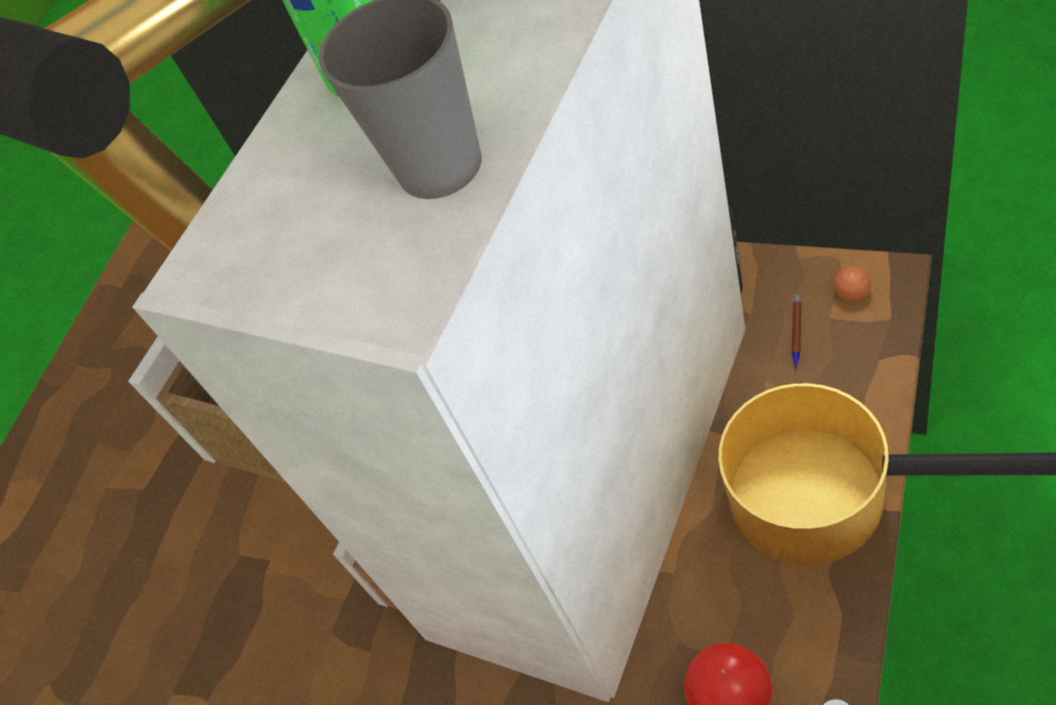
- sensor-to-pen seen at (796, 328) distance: 1.3 m.
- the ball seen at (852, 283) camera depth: 1.3 m.
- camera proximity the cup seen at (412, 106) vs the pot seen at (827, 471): The cup.
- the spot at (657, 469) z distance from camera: 1.1 m.
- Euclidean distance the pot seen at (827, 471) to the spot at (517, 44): 0.7 m.
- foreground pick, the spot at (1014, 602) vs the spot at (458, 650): The spot at (458, 650).
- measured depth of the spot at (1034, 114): 2.5 m.
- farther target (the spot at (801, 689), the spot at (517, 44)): The spot at (801, 689).
